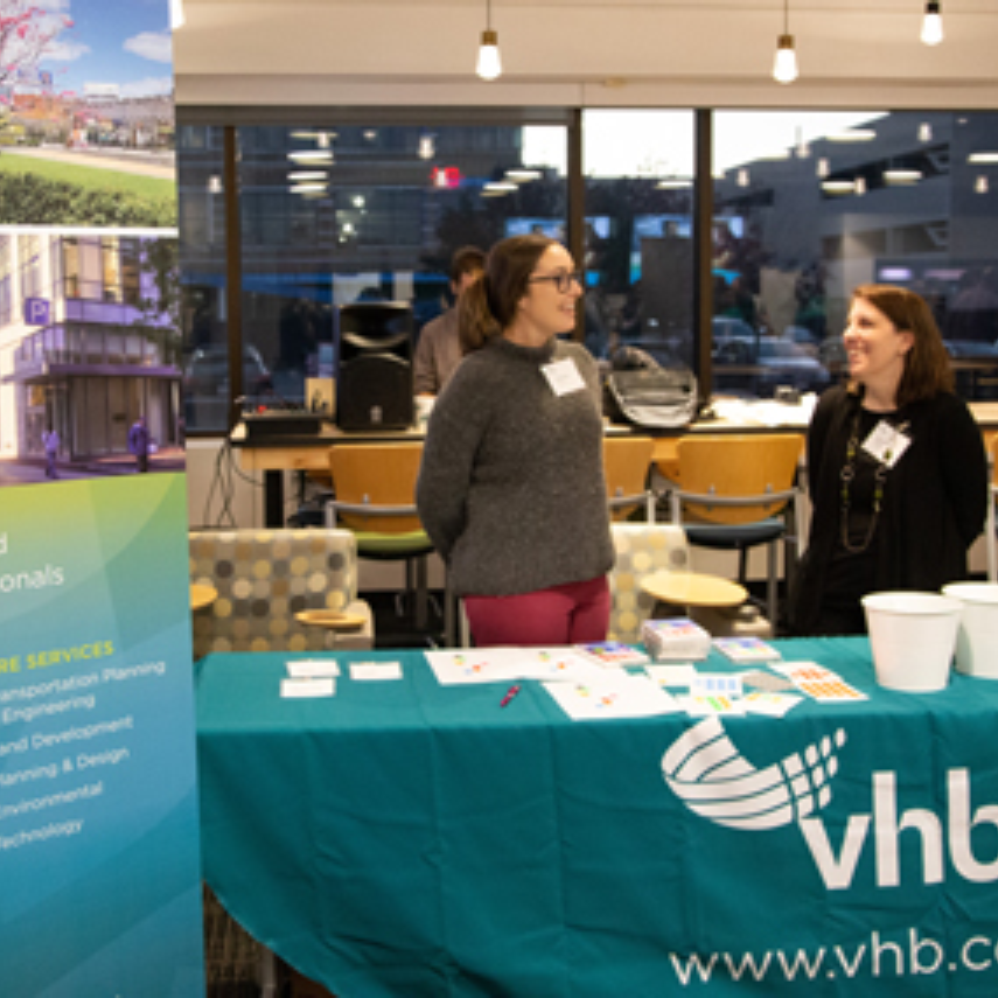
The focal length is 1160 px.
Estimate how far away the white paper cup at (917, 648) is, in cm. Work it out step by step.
Edge pixels: (911, 591), (911, 692)
True span ≈ 19.0 cm
Apparent span = 692 - 591 = 101 px
Distance = focal length × true span / apparent span = 1160 × 19.0 / 101 = 218.2 cm
